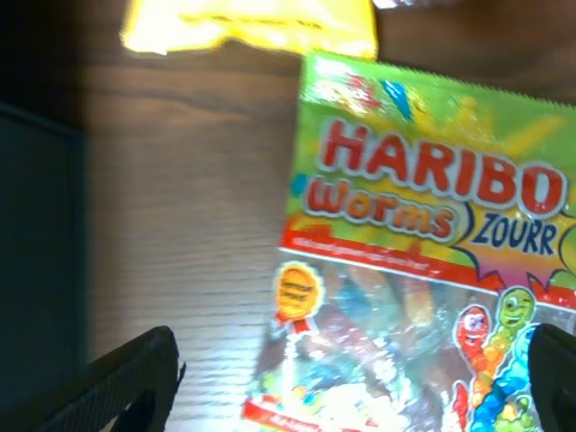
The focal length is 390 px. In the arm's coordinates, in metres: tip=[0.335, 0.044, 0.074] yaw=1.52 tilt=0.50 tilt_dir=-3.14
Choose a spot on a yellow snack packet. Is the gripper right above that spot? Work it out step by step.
Yellow snack packet: pixel (298, 25)
Going straight down, the gripper lands at: (352, 308)
Offset right in the image ≈ -0.023 m
Offset up in the image ≈ 0.122 m
Image right, in the arm's axes = (cos(yaw), sin(yaw)) = (cos(1.52), sin(1.52)) = (0.051, 0.999)
Image up, in the arm's axes = (-sin(yaw), cos(yaw)) = (-0.999, 0.051)
Move = offset right · image right + offset up · image up = -0.023 · (0.051, 0.999) + 0.122 · (-0.999, 0.051) = (-0.123, -0.017) m
Target = tip + move = (0.335, 0.044) + (-0.123, -0.017) = (0.212, 0.027) m
Distance to move = √((-0.123)² + (-0.017)²) = 0.124 m
Lined up (within 0.02 m)? 0.124 ≥ 0.02, so no
